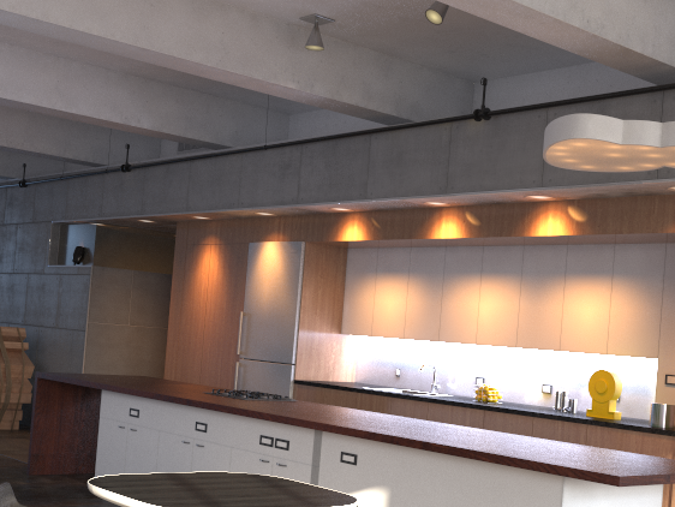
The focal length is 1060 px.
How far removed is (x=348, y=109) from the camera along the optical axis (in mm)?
9277

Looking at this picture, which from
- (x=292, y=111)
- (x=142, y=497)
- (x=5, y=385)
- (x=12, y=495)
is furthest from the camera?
(x=5, y=385)

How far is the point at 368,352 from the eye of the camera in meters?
11.1

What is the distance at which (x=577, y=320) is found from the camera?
8.68 meters

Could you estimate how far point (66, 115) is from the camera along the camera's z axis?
1078 centimetres

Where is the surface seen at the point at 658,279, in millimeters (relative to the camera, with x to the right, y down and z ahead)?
(2492, 198, 8116)

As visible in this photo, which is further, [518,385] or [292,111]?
[292,111]

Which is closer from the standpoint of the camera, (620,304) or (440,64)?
(620,304)

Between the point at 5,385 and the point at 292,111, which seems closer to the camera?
the point at 292,111

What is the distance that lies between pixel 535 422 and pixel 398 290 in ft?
8.61

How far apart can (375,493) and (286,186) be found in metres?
4.47

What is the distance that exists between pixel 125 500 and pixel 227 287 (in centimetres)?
838

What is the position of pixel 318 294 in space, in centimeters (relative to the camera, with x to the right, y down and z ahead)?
(-19, 43, 1089)

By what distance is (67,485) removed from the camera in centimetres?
952

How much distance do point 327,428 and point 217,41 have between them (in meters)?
3.23

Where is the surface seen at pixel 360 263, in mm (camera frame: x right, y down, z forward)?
(244, 108, 10942)

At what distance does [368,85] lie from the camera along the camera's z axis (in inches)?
360

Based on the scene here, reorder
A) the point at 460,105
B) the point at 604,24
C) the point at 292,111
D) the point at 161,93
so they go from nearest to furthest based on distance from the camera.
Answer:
1. the point at 604,24
2. the point at 460,105
3. the point at 161,93
4. the point at 292,111

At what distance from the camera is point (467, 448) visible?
5.73 meters

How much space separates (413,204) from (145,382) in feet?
9.51

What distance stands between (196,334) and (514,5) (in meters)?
7.06

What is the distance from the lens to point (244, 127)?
38.8 ft

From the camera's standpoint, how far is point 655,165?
6117 millimetres
